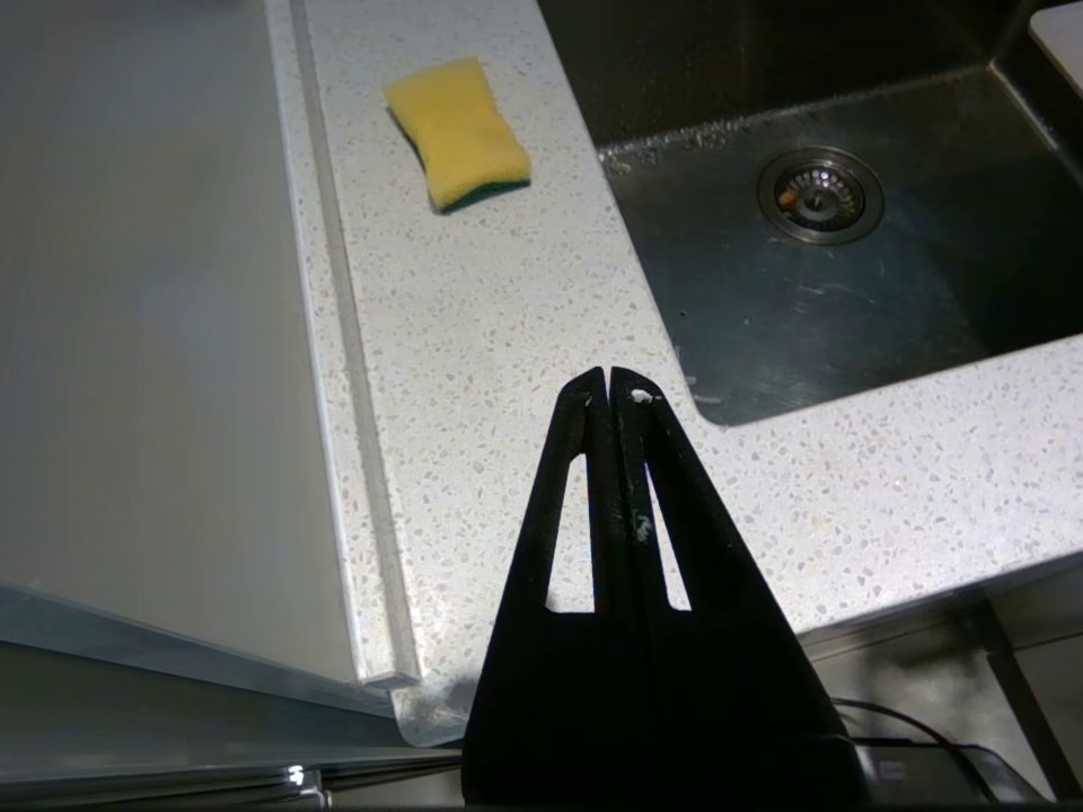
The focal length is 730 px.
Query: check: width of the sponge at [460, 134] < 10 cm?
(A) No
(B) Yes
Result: B
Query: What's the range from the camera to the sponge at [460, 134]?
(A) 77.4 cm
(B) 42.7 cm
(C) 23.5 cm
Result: B
